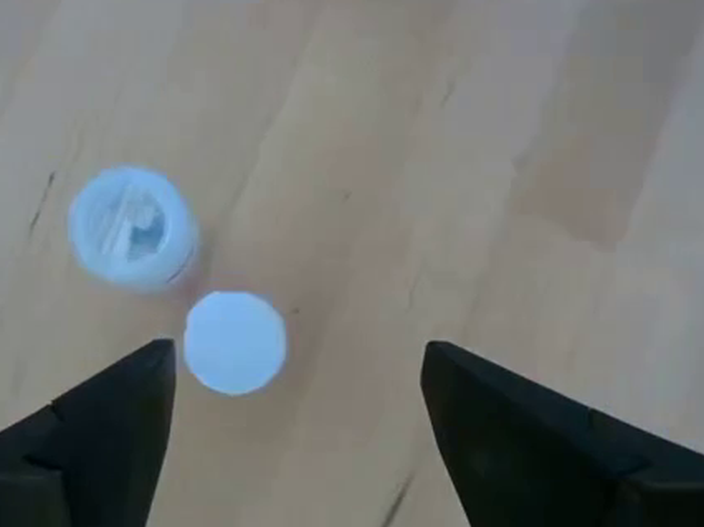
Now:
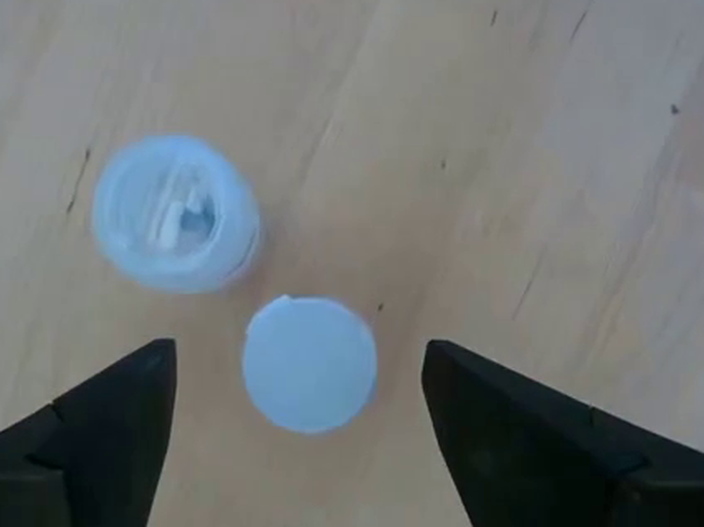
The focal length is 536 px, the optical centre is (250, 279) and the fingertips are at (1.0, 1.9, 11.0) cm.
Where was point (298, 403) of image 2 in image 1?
[226, 374]
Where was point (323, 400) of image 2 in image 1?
[245, 371]
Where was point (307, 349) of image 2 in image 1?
[233, 331]
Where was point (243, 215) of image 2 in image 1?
[185, 232]
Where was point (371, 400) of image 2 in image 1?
[283, 377]
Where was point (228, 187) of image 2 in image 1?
[175, 209]
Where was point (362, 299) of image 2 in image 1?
[281, 302]
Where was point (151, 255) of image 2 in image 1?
[107, 262]
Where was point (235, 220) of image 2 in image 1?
[178, 236]
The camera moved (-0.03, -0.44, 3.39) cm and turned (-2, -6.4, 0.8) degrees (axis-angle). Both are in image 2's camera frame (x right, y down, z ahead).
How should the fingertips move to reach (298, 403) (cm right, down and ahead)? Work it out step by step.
Same point in image 1: (226, 374)
Lens distortion: small
Without the rotation = (226, 374) rotated by (2, 6.4, -0.8) degrees = (287, 355)
Shift in y = 355 - 403 = -48 px
Pixels from centre = 355 - 279 = 76 px
Depth = (focal length · move down - pixels from centre · move ahead) / shift = (536 · (-0.44) - 76 · 3.39) / (-48) = (-235.84 - 257.64) / (-48) = -493.48 / (-48) = 10.3 cm
Right of the camera = (x - centre x) · depth / focal length = (298 - 250) · 10.3 / 536 = 0.9 cm
Down from the camera = (y - centre y) · depth / focal length = (403 - 279) · 10.3 / 536 = 2.4 cm
From the fingertips = (right, down, depth) - fingertips = (0.9, 2.4, 10.3) - (1.0, 1.9, 11.0) = (-0.1, 0.5, -0.7) cm
Between the fingers? yes
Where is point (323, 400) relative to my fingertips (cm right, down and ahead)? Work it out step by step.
Same point in image 1: (245, 371)
Lens distortion: small
Without the rotation = (245, 371) rotated by (2, 6.4, -0.8) degrees = (306, 352)
Shift in y = 352 - 400 = -48 px
Pixels from centre = 352 - 279 = 73 px
Depth = (focal length · move down - pixels from centre · move ahead) / shift = (536 · (-0.44) - 73 · 3.39) / (-48) = (-235.84 - 247.47) / (-48) = -483.31 / (-48) = 10.1 cm
Right of the camera = (x - centre x) · depth / focal length = (323 - 250) · 10.1 / 536 = 1.4 cm
Down from the camera = (y - centre y) · depth / focal length = (400 - 279) · 10.1 / 536 = 2.3 cm
From the fingertips = (right, down, depth) - fingertips = (1.4, 2.3, 10.1) - (1.0, 1.9, 11.0) = (0.4, 0.4, -0.9) cm
Between the fingers? yes
